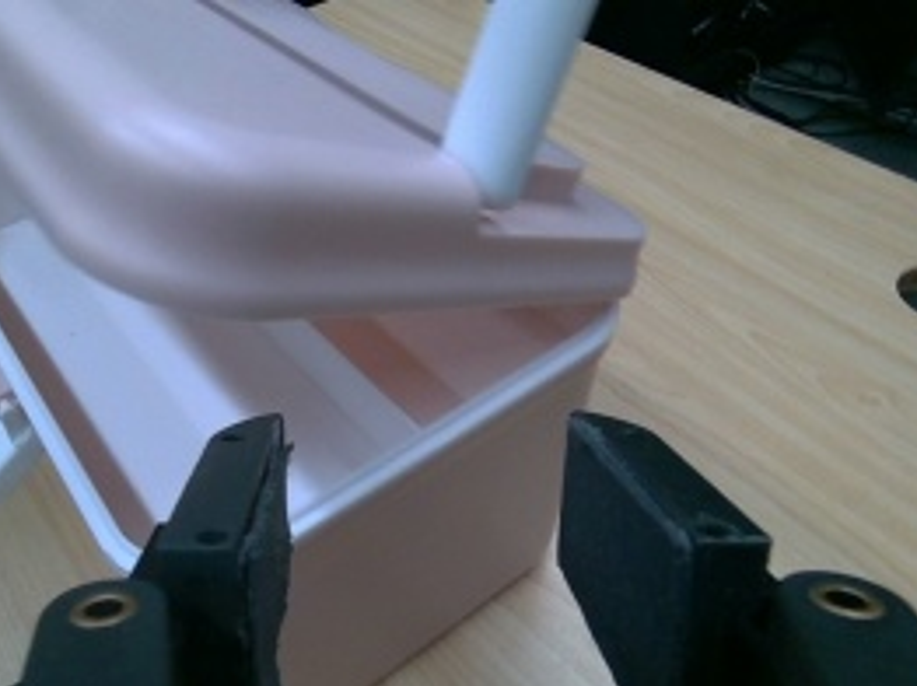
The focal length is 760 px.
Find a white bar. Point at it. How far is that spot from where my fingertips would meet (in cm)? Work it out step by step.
Where the fingertips would meet: pixel (422, 463), depth: about 11.2 cm
White bar: pixel (530, 36), depth: about 14.2 cm
Ahead = object depth - fingertip depth = 14.2 - 11.2 = 3.0 cm
Right of the fingertips: about 2.2 cm
Down from the fingertips: about -7.8 cm
Total distance = sqrt(ahead^2 + right^2 + down^2) = sqrt(3.0^2 + 2.2^2 + (-7.8)^2) = 8.6 cm
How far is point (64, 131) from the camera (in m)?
0.139
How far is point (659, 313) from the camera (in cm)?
40.0
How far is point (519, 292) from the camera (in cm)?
17.9
